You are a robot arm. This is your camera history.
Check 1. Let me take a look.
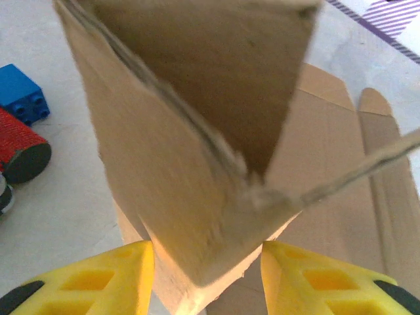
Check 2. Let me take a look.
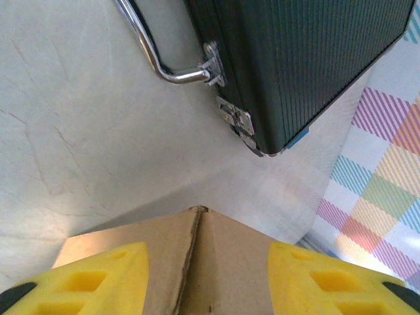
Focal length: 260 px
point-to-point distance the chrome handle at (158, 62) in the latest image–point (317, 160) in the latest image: 430 millimetres
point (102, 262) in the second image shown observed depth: 73 millimetres
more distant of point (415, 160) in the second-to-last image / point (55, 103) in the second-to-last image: Point (415, 160) in the second-to-last image
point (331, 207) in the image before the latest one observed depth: 260 millimetres
